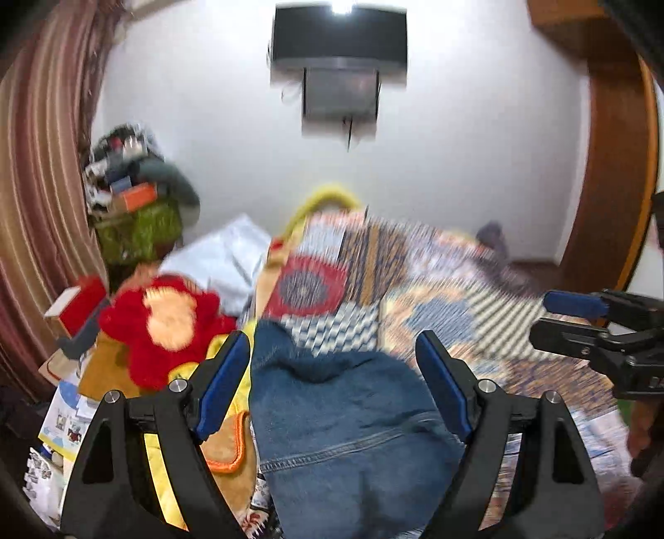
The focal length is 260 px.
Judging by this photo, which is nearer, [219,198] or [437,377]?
[437,377]

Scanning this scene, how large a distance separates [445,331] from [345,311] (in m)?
0.195

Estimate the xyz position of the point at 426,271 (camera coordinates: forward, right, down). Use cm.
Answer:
(65.4, 25.2, 1.4)

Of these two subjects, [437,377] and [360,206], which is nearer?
[437,377]

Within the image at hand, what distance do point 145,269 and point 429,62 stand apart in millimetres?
1767

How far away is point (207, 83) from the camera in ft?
3.586

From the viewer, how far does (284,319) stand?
0.474 m

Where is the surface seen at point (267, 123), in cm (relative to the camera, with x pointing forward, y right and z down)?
(126.7, -37.7, -82.3)

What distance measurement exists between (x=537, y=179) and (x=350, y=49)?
5.256 feet

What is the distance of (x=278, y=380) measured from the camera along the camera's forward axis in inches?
11.66

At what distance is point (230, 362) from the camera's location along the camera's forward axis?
0.095m

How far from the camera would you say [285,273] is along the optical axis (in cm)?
60.8

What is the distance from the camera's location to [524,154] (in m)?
1.310

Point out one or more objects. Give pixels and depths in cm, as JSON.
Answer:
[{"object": "cluttered green stand", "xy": [137, 224], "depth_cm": 104.7}, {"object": "wall-mounted television", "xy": [338, 63], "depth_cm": 103.8}, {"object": "white pillow", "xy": [224, 257], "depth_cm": 79.8}, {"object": "red plush toy", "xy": [166, 324], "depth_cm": 42.1}, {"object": "patterned bedspread", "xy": [490, 299], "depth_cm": 49.9}]

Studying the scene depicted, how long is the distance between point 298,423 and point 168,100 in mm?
1804

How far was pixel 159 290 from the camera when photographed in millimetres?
465

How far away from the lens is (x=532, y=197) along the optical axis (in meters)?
1.474

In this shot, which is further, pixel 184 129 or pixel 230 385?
pixel 184 129
